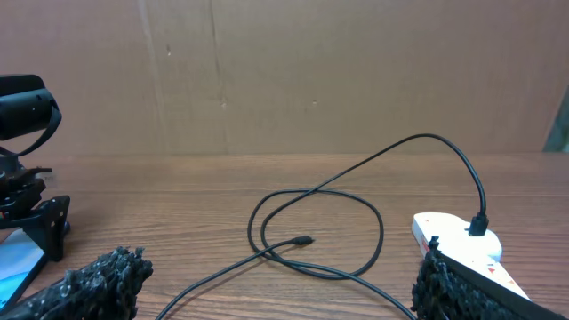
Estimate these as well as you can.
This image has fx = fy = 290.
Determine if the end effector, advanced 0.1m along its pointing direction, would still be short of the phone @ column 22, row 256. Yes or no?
Yes
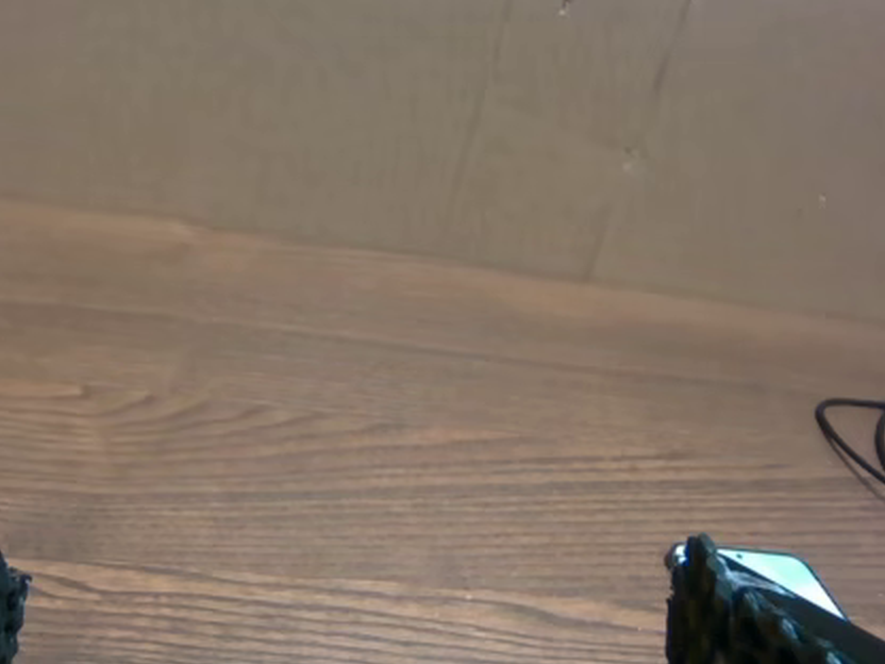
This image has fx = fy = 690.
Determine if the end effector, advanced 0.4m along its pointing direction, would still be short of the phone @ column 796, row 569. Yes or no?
No
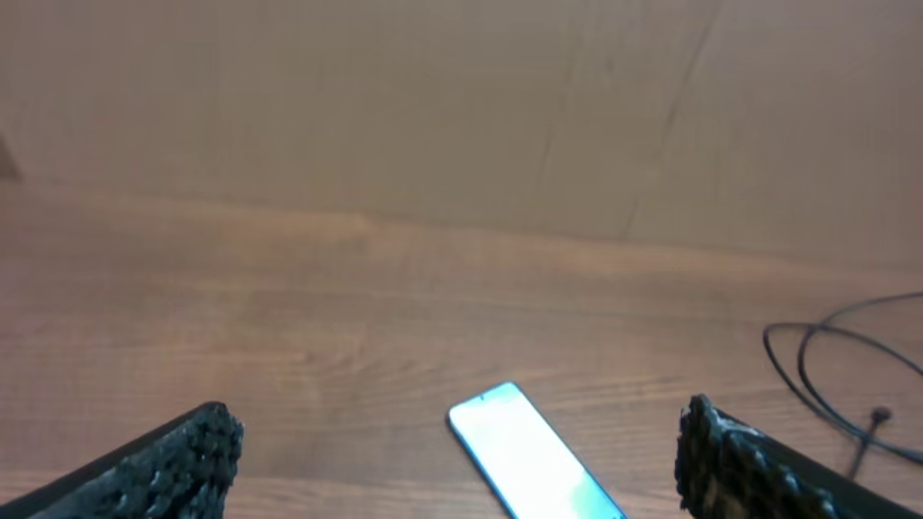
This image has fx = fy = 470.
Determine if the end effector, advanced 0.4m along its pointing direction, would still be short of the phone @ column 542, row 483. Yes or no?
No
